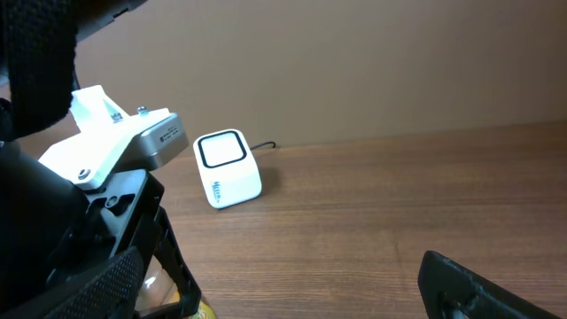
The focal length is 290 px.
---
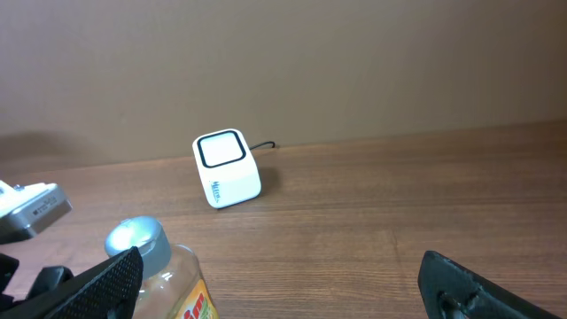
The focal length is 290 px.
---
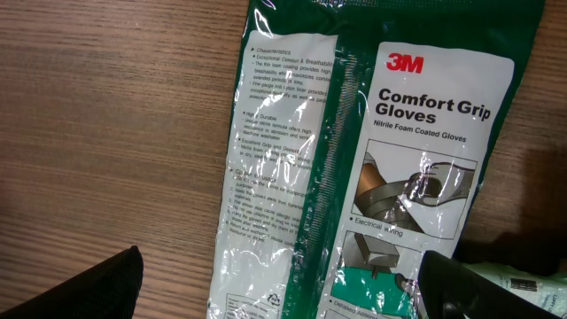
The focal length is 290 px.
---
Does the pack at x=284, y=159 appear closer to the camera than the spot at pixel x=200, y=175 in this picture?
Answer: yes
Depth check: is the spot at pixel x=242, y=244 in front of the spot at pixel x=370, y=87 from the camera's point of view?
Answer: no
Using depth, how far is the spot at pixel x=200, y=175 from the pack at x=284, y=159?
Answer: 5.9 cm
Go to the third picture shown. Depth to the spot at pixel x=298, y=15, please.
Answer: 15.0 cm
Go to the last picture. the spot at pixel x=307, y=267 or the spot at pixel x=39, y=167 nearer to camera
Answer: the spot at pixel x=307, y=267
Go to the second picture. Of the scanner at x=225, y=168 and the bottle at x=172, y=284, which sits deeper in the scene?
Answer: the scanner
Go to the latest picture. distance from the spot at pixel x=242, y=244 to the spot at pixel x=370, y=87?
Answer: 11.2 cm
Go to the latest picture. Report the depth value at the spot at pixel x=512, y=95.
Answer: 12.9 cm
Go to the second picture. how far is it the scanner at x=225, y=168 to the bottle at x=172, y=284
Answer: 28.7 cm
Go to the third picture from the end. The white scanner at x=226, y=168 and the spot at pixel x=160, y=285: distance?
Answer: 29.6 cm
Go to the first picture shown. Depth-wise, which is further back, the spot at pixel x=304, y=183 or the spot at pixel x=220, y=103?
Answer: the spot at pixel x=220, y=103
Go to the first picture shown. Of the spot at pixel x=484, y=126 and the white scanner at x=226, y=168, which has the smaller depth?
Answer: the white scanner at x=226, y=168
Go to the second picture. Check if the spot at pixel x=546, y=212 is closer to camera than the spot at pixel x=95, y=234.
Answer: yes
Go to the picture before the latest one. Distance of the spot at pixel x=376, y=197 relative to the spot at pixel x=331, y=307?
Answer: 18.9 cm
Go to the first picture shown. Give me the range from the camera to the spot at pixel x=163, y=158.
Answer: 16.9 cm
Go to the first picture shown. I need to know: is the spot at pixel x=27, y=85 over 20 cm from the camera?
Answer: no
